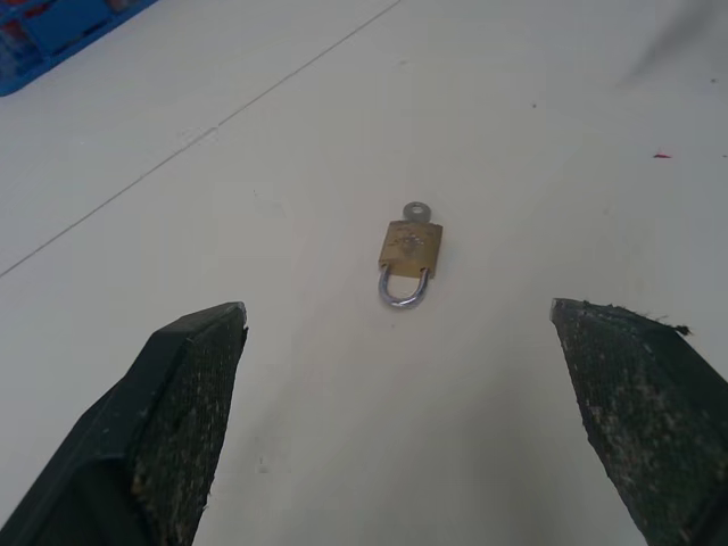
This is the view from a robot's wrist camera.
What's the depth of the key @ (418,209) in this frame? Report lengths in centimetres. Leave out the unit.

21.1

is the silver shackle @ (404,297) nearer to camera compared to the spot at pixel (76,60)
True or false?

true

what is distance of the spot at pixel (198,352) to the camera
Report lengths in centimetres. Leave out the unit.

7.4

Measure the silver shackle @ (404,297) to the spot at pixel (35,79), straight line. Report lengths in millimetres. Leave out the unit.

450

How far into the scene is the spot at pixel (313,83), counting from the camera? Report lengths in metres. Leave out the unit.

0.301

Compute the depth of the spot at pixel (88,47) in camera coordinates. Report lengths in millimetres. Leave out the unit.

448

